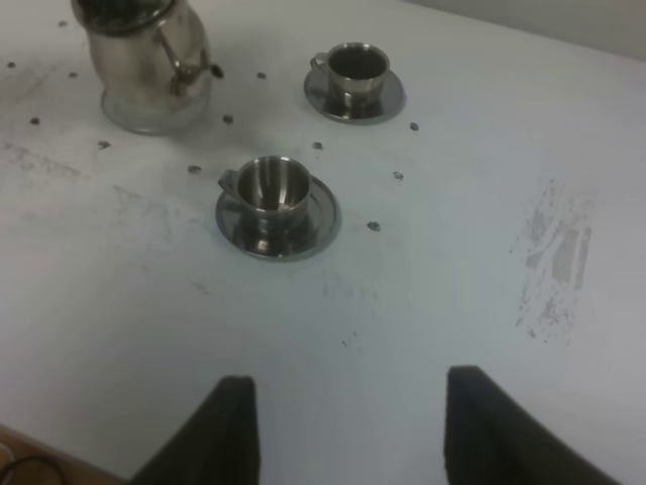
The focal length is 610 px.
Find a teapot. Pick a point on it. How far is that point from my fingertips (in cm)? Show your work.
Where the fingertips would meet: at (344, 402), depth ~ 12.0 cm
Teapot: at (152, 60), depth ~ 46.0 cm
Forward = object depth - fingertip depth = 46.0 - 12.0 = 34.0 cm
Right of the fingertips ~ -13.1 cm
Down from the fingertips ~ -17.0 cm
Total distance = sqrt(forward**2 + right**2 + down**2) = sqrt(34.0**2 + (-13.1)**2 + (-17.0)**2) = 40.2 cm
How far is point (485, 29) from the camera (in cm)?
67.9
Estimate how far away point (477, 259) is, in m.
0.465
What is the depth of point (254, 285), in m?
0.440
